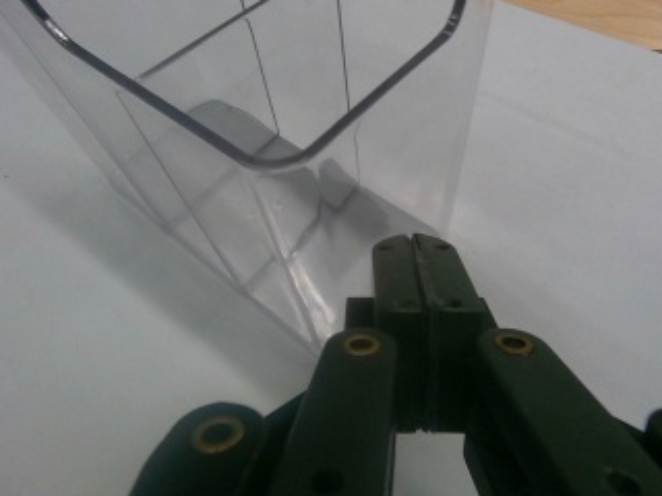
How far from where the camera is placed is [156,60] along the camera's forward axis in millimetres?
196

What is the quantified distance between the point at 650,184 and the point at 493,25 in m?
0.113

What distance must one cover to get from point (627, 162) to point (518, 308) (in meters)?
0.080

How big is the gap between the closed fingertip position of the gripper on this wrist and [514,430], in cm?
5.8

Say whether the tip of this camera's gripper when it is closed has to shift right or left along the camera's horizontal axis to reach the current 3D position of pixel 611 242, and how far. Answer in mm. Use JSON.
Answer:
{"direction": "right", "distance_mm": 77}

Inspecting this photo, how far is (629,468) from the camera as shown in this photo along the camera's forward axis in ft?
0.148

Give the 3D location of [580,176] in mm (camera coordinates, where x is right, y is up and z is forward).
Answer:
(94, 27, 162)

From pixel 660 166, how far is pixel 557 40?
0.276 ft

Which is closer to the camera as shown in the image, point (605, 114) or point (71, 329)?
point (71, 329)

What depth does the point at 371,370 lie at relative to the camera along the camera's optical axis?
0.210 ft

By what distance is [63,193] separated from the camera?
18.6 centimetres

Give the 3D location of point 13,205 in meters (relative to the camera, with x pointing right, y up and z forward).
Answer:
(-0.123, 0.017, 0.186)

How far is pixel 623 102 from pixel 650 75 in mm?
24

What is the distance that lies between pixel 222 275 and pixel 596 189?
0.138 meters

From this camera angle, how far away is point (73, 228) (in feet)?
0.577

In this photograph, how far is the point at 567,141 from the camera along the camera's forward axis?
17.1cm

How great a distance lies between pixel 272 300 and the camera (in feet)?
0.471

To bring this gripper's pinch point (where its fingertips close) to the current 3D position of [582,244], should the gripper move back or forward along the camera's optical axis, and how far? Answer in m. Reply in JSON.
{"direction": "forward", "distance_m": 0.035}

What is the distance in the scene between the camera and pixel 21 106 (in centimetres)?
22.0

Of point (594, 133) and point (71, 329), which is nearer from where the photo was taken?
point (71, 329)

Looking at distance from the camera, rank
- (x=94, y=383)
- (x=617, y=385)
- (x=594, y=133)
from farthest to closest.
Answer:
1. (x=594, y=133)
2. (x=94, y=383)
3. (x=617, y=385)

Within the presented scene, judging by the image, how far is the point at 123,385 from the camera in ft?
0.457

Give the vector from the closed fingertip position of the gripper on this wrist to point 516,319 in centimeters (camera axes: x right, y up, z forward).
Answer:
(3.9, -1.6, 2.4)

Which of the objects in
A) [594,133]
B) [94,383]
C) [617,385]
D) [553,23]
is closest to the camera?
[617,385]

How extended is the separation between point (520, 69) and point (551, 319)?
123mm

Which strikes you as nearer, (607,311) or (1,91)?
(607,311)

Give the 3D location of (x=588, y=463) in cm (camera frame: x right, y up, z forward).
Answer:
(2.8, -2.3, 4.6)
